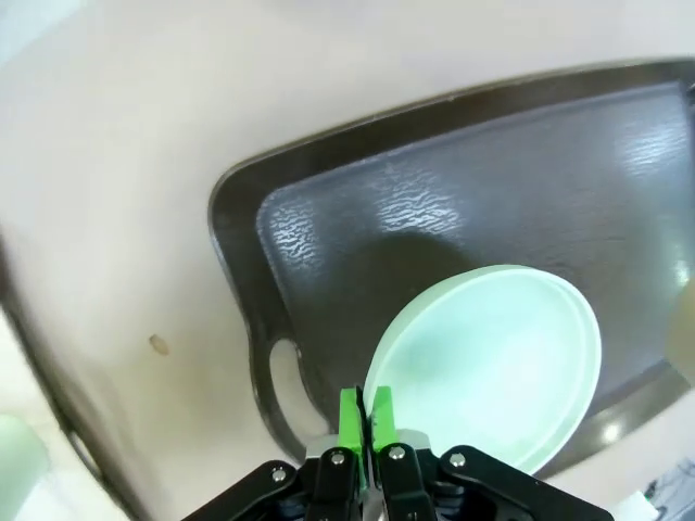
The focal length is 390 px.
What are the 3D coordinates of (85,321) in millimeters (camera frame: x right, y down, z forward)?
(-161, 33, 211)

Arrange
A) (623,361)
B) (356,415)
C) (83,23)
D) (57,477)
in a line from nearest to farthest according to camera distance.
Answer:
1. (356,415)
2. (83,23)
3. (57,477)
4. (623,361)

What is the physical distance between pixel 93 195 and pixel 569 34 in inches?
13.14

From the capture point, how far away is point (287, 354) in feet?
0.770

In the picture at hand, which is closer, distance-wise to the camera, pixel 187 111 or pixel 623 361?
pixel 187 111

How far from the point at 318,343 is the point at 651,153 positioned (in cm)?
30.1

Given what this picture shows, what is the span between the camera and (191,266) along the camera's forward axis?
0.215 metres

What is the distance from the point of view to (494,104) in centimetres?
21.6

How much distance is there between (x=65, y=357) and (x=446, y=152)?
0.277 m

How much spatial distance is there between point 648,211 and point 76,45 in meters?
0.429

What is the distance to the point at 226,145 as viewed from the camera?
202mm

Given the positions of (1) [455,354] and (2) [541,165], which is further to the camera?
(2) [541,165]

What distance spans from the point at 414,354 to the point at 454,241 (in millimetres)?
95

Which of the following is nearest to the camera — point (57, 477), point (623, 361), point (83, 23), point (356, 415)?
point (356, 415)

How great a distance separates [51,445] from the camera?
215mm

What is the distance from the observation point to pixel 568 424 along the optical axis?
167mm

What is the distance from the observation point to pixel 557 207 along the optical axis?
239mm

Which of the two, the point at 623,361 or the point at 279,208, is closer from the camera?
the point at 279,208

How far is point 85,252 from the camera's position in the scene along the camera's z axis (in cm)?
20.1

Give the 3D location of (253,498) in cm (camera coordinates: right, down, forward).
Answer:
(-2.2, 5.8, 8.6)

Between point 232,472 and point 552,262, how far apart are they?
27.3 centimetres

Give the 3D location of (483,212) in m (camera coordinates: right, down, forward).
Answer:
(0.088, -0.035, 0.232)

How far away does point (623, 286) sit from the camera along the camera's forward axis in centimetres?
26.5
